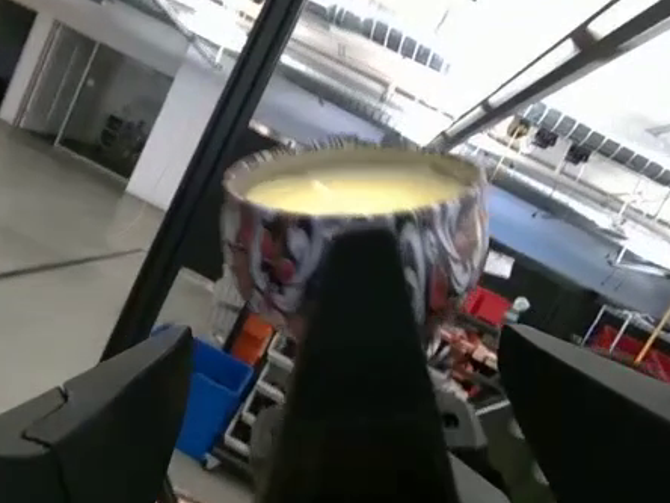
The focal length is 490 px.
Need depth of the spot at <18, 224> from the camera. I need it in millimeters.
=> 3759 millimeters
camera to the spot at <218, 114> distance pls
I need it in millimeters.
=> 555 millimeters
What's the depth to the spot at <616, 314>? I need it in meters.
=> 4.809 meters
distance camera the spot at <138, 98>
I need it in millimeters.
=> 4944 millimeters
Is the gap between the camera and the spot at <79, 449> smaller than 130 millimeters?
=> Yep
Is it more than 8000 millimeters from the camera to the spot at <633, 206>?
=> Nope
